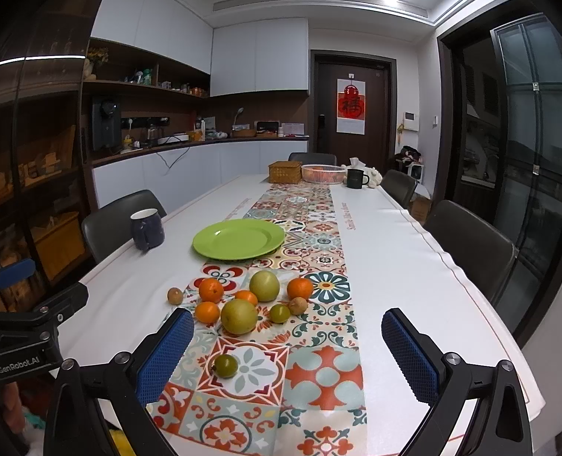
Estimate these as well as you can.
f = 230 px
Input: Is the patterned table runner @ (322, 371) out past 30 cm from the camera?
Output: no
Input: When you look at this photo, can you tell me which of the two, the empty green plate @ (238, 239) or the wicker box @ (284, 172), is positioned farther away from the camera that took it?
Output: the wicker box
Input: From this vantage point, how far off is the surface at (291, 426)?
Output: 16.1 cm
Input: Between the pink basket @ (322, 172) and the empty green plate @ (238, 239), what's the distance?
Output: 75.8 cm
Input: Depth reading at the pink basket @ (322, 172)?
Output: 115.9 cm
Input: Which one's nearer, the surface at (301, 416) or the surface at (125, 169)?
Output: the surface at (301, 416)
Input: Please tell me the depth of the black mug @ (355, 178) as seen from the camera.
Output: 108.9 cm
